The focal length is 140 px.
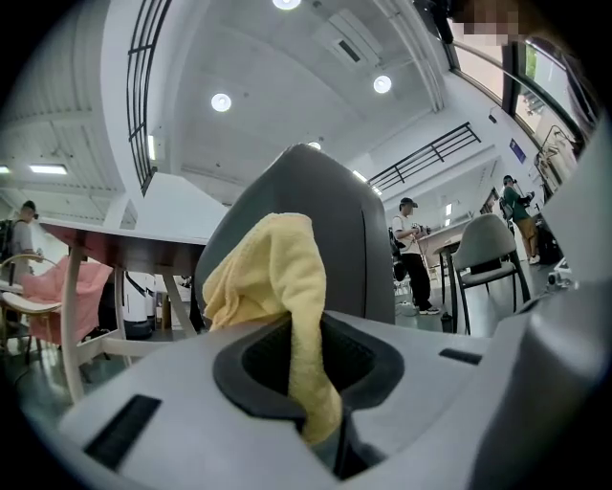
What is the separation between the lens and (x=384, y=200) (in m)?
3.96

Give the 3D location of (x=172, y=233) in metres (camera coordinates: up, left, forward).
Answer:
(0.206, 3.033, 2.626)

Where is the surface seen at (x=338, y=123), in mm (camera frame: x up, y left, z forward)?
(4534, -1272, 4555)

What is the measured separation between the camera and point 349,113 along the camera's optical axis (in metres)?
4.15

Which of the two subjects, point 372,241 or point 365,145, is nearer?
point 372,241

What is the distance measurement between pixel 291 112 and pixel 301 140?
123.3 cm

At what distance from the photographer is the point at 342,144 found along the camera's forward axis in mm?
5374

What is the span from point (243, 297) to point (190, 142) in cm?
729.7

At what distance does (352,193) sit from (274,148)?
261.69 inches

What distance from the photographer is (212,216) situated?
135.03 inches

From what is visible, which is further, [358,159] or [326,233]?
[358,159]

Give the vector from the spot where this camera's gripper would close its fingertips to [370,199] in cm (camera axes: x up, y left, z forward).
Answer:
(14.7, -13.6, 18.3)

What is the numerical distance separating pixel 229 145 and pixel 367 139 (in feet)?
18.23

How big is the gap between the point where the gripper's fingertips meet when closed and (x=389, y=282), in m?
0.28

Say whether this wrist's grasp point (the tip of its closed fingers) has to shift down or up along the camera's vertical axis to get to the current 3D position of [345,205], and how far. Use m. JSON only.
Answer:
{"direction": "up", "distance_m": 0.114}

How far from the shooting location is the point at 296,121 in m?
4.40

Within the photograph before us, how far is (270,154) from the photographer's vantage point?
570.6cm

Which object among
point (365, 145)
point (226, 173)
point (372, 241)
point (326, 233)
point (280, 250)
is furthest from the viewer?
point (226, 173)

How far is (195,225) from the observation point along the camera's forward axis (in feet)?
10.00

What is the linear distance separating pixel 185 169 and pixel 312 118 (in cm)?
601.7

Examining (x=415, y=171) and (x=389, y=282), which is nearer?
(x=389, y=282)

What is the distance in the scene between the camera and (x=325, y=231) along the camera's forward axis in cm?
19.4

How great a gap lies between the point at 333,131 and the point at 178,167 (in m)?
6.82

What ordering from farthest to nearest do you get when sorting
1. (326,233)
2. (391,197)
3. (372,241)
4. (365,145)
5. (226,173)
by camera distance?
1. (226,173)
2. (365,145)
3. (391,197)
4. (372,241)
5. (326,233)

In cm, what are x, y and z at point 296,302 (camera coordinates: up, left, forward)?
(-4.1, 0.5, 9.2)

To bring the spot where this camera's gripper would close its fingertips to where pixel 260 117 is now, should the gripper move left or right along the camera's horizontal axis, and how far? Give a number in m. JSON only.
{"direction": "left", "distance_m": 1.584}

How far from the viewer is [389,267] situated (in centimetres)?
31.4
